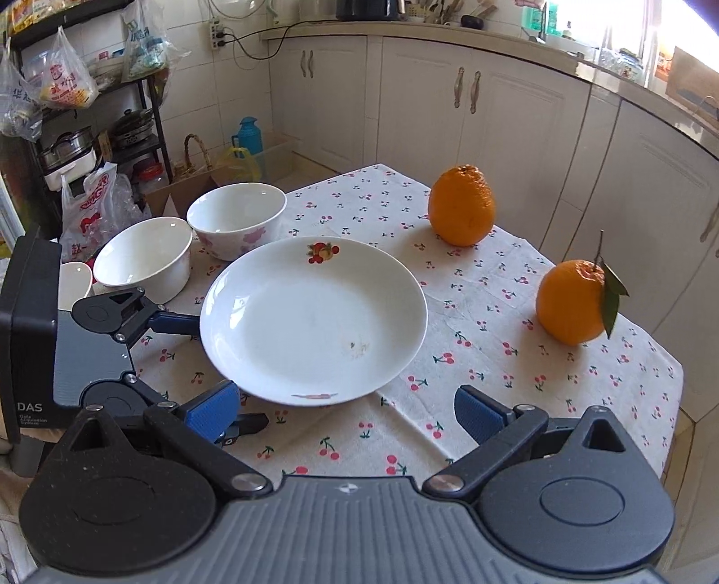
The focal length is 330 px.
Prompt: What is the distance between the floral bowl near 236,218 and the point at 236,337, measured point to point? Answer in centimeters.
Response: 17.6 centimeters

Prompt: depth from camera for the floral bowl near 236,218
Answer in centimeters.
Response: 37.7 centimeters

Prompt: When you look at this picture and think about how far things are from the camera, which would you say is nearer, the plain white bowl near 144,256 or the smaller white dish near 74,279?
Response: the smaller white dish

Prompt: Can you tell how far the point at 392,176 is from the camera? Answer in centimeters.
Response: 49.7 centimeters

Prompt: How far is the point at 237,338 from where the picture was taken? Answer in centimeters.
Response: 27.1 centimeters

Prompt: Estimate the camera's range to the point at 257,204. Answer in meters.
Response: 0.371 meters

